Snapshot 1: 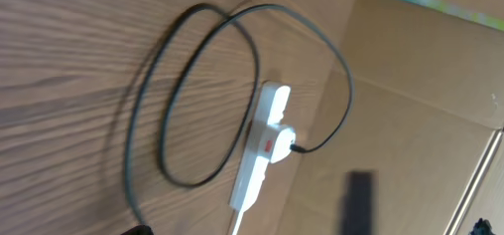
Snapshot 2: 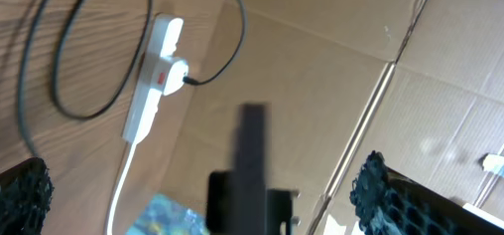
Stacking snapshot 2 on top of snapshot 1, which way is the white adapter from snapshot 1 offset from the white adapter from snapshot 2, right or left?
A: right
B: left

A

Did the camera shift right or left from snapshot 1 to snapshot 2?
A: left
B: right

B

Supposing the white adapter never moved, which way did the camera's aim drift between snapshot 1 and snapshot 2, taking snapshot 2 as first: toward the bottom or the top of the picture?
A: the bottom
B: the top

B

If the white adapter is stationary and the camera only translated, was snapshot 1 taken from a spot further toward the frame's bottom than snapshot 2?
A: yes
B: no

B

